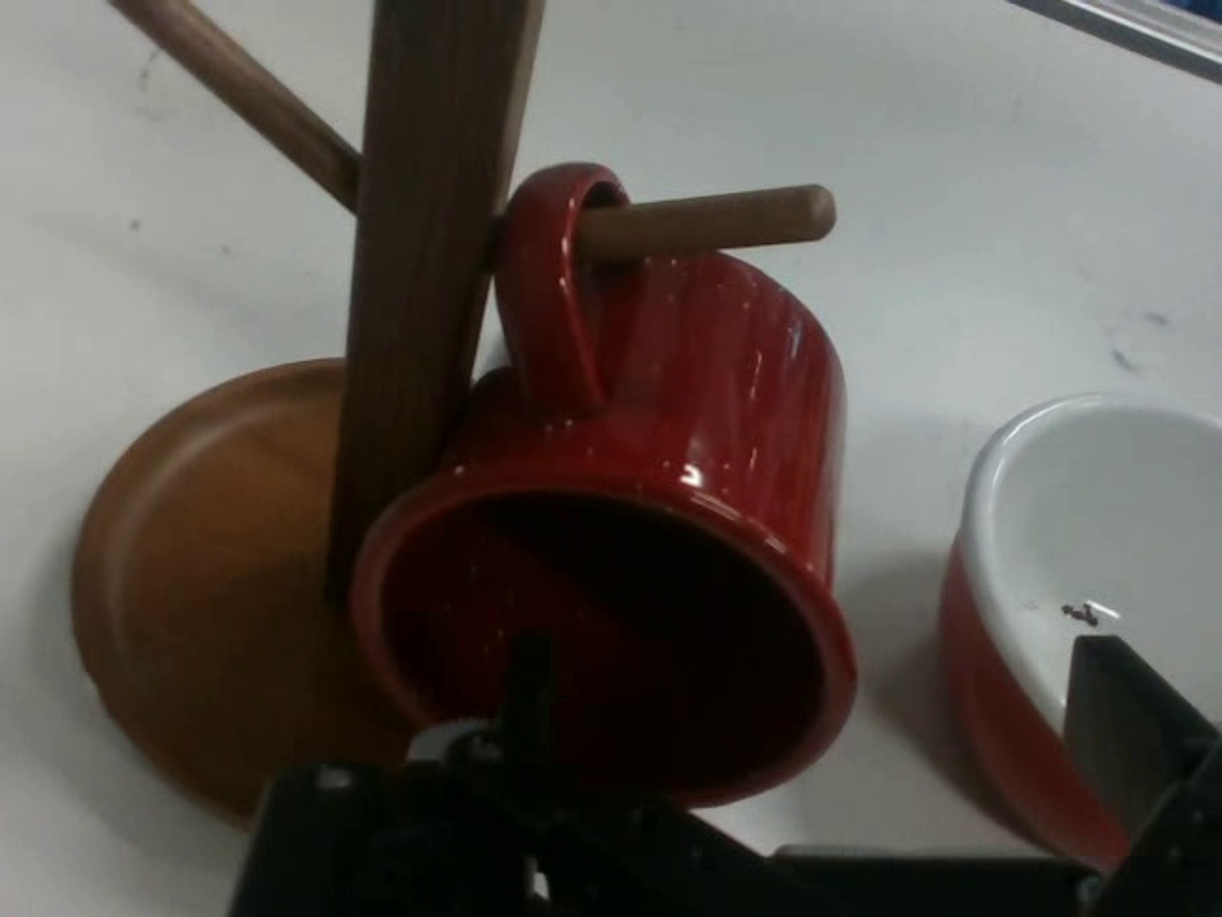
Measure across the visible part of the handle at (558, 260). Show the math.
Actual size ≈ 4.9 cm
Endpoints: (541, 413), (569, 165)
Size in pixels = √((569 − 541)² + (413 − 165)²) = 250 px
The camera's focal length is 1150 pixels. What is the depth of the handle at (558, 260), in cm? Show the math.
Distance from the camera = focal length × actual size ÷ size in pixels = 1150 × 4.9 ÷ 250 = 22.5 cm
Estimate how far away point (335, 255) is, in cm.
42.6
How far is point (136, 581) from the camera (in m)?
0.312
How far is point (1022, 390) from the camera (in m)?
0.469
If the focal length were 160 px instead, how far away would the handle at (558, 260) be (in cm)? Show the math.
Distance from the camera = focal length × actual size ÷ size in pixels = 160 × 4.9 ÷ 250 = 3.1 cm
